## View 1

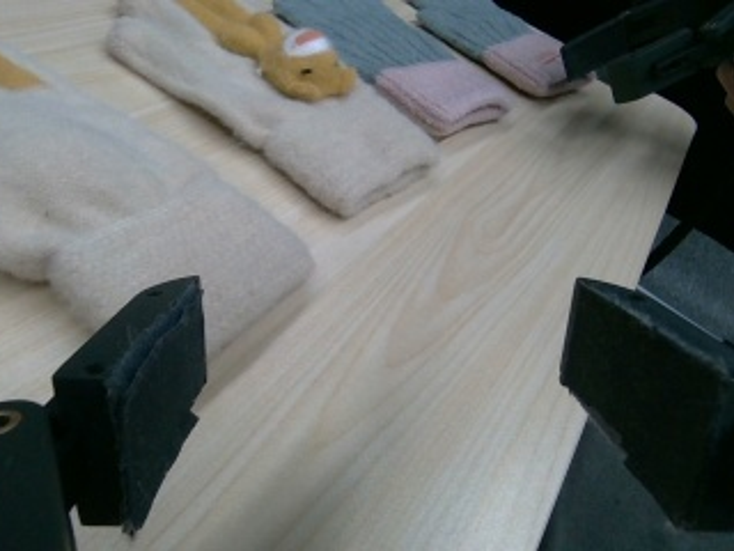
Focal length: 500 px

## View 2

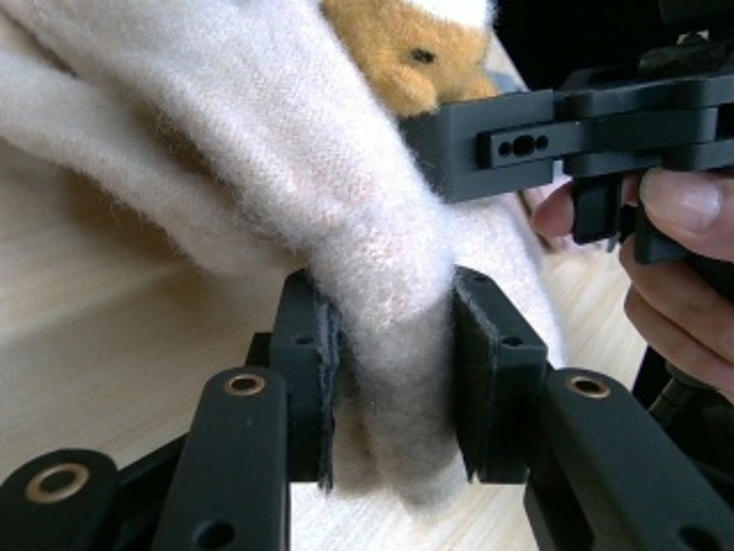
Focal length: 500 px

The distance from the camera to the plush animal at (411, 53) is 12.4 cm.
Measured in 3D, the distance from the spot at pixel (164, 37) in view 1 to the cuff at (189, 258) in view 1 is 16.3 cm.
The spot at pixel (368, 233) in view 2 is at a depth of 8.5 cm.
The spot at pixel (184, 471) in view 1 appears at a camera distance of 13.4 cm.
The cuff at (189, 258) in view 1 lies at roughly 15.8 cm from the camera.
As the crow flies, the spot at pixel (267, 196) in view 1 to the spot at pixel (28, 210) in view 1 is 9.0 cm.
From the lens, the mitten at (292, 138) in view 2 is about 8.3 cm away.
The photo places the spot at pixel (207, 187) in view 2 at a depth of 9.2 cm.
